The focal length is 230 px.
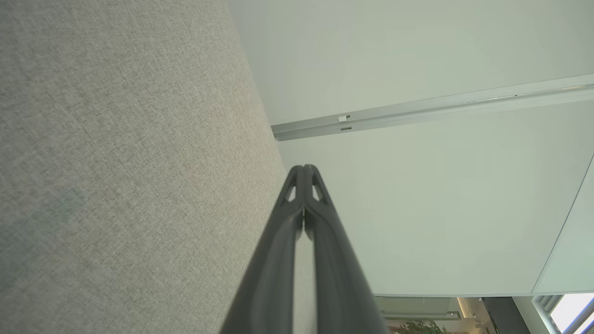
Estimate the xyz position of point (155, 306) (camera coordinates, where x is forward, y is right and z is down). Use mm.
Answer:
(152, -96, 99)

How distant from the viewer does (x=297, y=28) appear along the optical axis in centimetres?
57.0

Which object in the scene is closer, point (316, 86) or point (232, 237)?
point (232, 237)

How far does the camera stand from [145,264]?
14.9 cm

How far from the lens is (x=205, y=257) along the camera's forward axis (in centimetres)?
20.2

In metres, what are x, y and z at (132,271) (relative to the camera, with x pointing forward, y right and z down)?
(0.141, -0.103, 0.070)

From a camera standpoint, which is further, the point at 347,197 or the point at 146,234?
the point at 347,197

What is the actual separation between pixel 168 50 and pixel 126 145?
0.094 meters

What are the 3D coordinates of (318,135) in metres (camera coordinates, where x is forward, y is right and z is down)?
(0.724, 0.069, -0.081)

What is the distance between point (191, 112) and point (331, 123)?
1.747 feet

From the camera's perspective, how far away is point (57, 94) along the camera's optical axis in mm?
112

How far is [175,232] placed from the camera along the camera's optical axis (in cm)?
17.4

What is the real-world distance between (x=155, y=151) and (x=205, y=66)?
117mm

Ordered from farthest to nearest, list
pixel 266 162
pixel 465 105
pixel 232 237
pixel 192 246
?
pixel 465 105 > pixel 266 162 > pixel 232 237 > pixel 192 246

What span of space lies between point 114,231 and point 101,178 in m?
0.033

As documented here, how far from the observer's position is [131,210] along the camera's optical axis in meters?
0.144

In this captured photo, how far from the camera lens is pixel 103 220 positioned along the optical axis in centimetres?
12.8

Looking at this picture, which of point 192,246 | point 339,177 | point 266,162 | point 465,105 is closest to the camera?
point 192,246

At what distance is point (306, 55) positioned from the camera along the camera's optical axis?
1.977 ft

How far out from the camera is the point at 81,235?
11.7 cm

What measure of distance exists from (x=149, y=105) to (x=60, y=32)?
0.062 m

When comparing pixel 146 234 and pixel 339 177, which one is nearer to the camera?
pixel 146 234

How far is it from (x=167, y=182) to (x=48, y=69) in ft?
0.309
